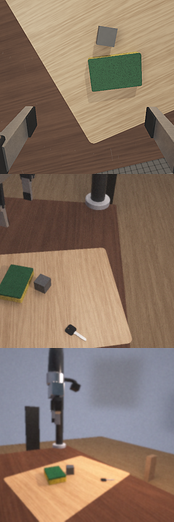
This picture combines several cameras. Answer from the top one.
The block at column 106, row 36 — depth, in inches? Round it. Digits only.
11
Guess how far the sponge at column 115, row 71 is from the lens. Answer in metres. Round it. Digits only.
0.31
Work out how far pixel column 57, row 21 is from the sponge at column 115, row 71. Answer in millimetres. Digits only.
138
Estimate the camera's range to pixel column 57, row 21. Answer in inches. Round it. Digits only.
12
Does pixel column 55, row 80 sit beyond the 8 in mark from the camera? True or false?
True.
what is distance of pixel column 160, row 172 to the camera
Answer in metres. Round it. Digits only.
0.60
